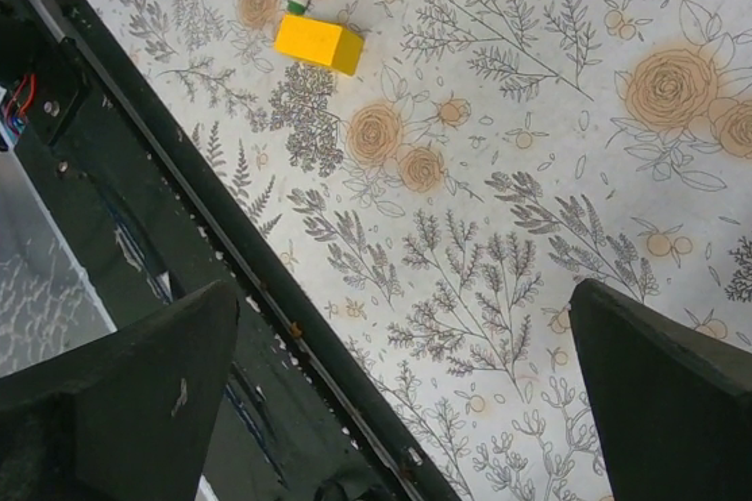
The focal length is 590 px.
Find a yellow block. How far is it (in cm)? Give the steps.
Position in the image: (319, 42)
Opposite edges: (279, 30), (359, 54)
Apparent size = sqrt((359 - 279)**2 + (54 - 30)**2) = 84 px
True size ~ 5.5 cm
Depth = focal length * true size / apparent size = 590 * 5.5 / 84 = 38.6 cm
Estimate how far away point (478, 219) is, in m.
0.33
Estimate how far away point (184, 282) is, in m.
0.44
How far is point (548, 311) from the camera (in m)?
0.31
